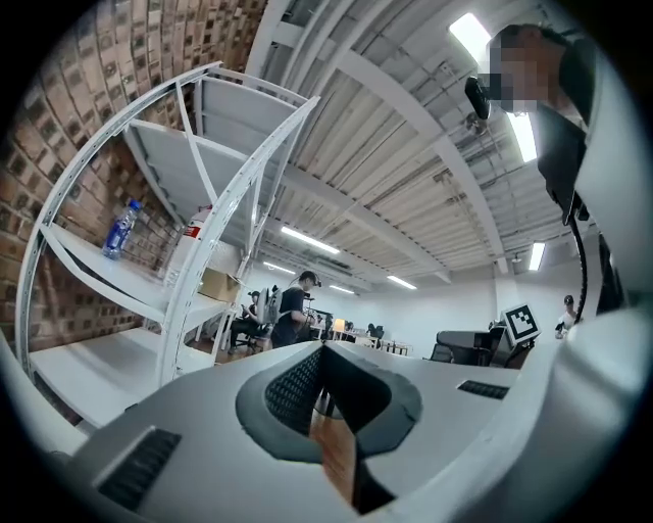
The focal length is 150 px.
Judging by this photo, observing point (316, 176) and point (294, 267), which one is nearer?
point (316, 176)

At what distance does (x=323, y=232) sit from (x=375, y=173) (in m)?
1.964

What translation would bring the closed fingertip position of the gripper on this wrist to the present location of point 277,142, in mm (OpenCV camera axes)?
(-159, -409, 279)

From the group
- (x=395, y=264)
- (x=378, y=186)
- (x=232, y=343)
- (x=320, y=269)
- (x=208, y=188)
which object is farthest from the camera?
(x=320, y=269)

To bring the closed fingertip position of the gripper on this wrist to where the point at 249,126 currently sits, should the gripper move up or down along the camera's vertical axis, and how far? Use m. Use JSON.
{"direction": "up", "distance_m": 0.757}

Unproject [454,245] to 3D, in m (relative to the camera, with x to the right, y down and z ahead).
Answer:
(2.801, -0.311, 2.827)

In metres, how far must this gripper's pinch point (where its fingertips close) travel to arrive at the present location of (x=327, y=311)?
5.481

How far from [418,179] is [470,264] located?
319.8cm

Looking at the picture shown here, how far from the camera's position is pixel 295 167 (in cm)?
208.6

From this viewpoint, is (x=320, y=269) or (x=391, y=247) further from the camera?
(x=320, y=269)

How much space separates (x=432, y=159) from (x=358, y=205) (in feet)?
4.296

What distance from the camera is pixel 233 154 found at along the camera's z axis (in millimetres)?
341

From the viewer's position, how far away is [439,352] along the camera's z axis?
216.1 cm

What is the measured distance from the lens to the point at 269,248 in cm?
500.3

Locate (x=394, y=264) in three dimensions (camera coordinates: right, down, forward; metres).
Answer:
(1.992, 0.127, 4.360)

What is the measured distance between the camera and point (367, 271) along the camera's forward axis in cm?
462.1

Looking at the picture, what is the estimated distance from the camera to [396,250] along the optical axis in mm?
3664

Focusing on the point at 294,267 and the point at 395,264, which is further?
the point at 294,267

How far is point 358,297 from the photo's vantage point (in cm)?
581.2

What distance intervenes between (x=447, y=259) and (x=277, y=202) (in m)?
4.328

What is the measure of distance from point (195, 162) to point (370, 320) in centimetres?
616.6

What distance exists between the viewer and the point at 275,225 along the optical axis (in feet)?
11.862

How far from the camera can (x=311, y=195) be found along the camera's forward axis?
2199 mm

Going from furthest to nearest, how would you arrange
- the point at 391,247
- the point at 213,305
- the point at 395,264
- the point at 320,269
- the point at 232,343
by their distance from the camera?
the point at 320,269
the point at 395,264
the point at 391,247
the point at 232,343
the point at 213,305

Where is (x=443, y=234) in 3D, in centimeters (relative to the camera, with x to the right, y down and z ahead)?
(230.6, -50.4, 262.5)

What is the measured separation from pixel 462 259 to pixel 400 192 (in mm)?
2787

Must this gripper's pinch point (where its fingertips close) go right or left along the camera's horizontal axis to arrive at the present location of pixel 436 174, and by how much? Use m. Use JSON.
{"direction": "right", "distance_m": 1.422}
